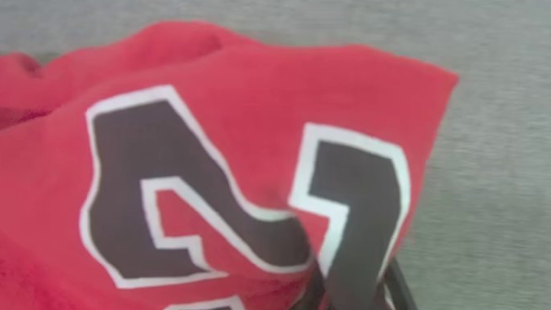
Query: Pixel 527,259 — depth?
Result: About 15.4 cm.
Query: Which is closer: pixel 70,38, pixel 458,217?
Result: Pixel 458,217 is the nearer one.
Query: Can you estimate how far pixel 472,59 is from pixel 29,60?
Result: I'd say 20.1 cm.
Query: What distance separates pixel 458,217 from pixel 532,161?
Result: About 4.3 cm, straight-line.
